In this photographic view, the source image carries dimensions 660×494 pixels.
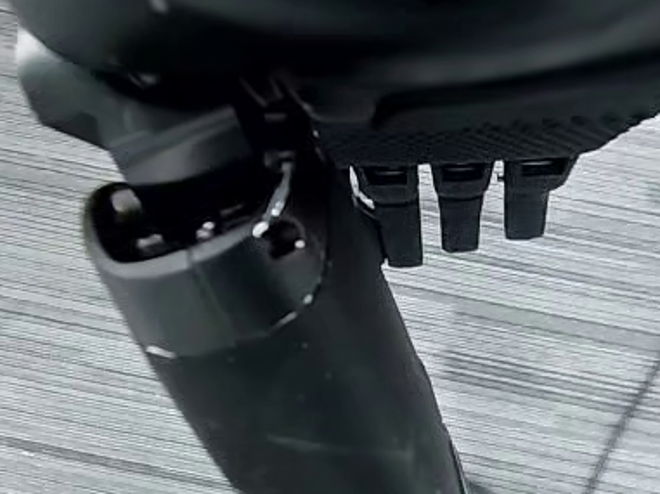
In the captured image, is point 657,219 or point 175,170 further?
point 657,219

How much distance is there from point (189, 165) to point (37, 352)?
2.229 feet

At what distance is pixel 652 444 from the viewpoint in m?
0.531

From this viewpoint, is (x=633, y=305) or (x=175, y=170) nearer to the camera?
(x=175, y=170)

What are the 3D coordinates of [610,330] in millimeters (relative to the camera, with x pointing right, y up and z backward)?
(329, -96, -568)

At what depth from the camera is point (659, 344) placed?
21.86 inches

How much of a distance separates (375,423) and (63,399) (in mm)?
647

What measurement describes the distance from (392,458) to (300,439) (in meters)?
0.020

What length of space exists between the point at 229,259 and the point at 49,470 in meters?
0.673

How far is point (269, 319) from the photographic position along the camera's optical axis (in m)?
0.072

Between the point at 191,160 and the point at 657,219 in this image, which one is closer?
the point at 191,160

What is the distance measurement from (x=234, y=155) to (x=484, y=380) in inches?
22.40

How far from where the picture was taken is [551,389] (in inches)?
22.16

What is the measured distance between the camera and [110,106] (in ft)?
0.219

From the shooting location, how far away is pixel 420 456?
3.87 inches

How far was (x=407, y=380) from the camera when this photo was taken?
0.307 ft

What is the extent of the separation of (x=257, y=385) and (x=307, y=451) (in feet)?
0.058

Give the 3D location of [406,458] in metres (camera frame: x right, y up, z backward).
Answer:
(0.014, -0.040, -0.095)

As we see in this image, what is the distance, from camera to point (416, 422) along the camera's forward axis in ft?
0.315

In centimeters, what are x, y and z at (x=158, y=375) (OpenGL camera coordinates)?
(-2.6, -2.0, -8.3)

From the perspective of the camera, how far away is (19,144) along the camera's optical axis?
719mm
